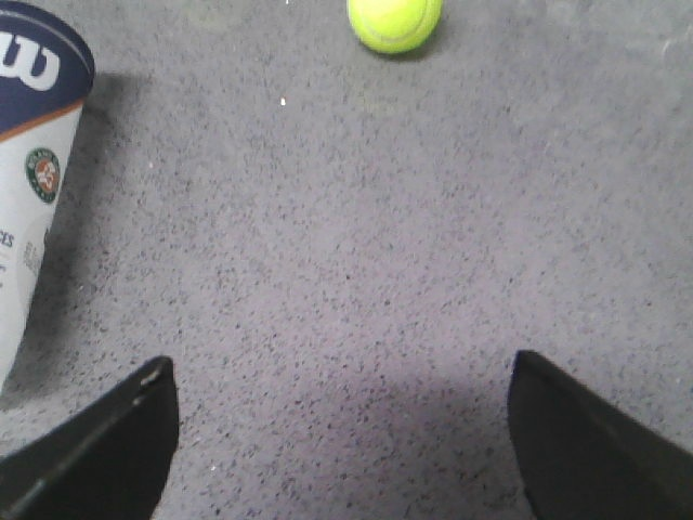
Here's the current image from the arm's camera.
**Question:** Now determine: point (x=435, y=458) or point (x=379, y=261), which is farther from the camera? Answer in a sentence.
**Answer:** That would be point (x=379, y=261).

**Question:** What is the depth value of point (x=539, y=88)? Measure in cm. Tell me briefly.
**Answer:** Somewhere near 38.9 cm.

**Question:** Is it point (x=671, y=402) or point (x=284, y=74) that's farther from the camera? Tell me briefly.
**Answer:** Point (x=284, y=74), I'd say.

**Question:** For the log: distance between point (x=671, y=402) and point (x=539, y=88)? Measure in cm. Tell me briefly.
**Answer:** Around 22.6 cm, point to point.

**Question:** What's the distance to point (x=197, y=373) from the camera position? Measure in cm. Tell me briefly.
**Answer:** Somewhere near 27.4 cm.

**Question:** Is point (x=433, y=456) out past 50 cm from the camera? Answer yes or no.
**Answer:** No.

